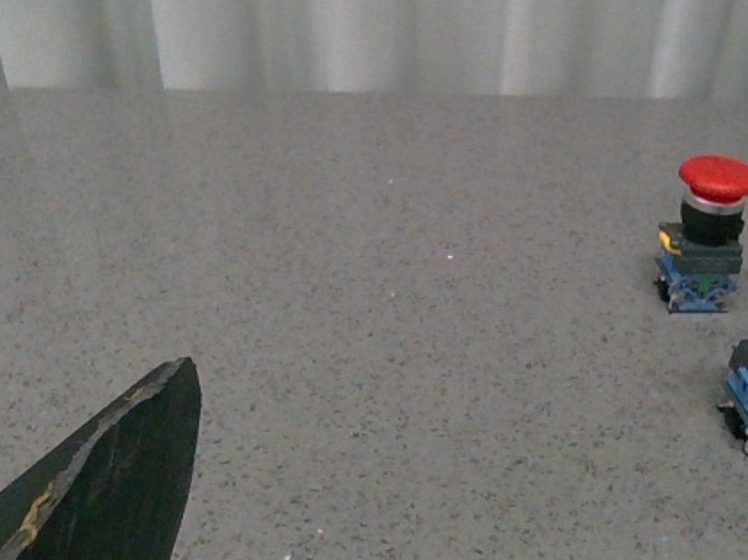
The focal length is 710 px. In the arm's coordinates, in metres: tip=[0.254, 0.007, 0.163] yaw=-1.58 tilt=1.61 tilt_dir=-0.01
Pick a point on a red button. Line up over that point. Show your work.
Red button: at (706, 230)
Spot straight below the gripper: below the image
Gap right in the image: about 0.138 m
Gap up in the image: about 0.230 m
Image right, in the arm's axes = (cos(yaw), sin(yaw)) = (cos(-1.58), sin(-1.58)) = (-0.009, -1.000)
Image up, in the arm's axes = (-sin(yaw), cos(yaw)) = (1.000, -0.009)
Move = gap right * image right + gap up * image up = 0.138 * (-0.009, -1.000) + 0.230 * (1.000, -0.009) = (0.229, -0.140) m
New position = tip + move = (0.254, 0.007) + (0.229, -0.140) = (0.483, -0.133) m
Length of the move = sqrt(0.229^2 + (-0.140)^2) = 0.268 m
Lined up to begin with (within 0.02 m)? 0.268 >= 0.02, so no
